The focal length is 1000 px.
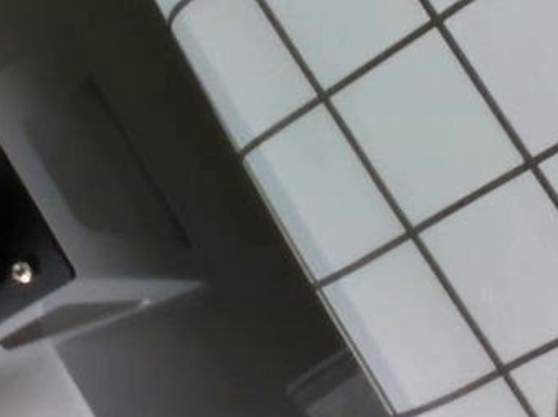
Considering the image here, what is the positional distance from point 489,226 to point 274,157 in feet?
0.23

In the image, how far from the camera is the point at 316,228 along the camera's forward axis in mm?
324

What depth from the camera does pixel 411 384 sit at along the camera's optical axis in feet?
1.08

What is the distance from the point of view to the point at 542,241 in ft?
0.98

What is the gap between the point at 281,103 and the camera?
315 mm

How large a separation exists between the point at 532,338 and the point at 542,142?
0.202 ft

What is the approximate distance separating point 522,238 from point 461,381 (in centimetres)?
5.3

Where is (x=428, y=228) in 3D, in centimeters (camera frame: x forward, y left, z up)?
(31.0, -4.6, -0.6)

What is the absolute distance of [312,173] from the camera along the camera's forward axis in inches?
12.56

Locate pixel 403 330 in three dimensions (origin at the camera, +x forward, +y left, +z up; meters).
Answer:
(0.325, -0.040, -0.039)

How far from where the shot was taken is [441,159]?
303 mm

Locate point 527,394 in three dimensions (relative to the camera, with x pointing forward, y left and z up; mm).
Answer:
(315, -77, -58)

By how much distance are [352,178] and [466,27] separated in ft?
0.20

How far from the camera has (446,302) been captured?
0.32 metres

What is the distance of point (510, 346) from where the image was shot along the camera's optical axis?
0.31m

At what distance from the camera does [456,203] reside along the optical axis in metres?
0.30

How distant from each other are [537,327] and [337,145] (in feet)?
0.27
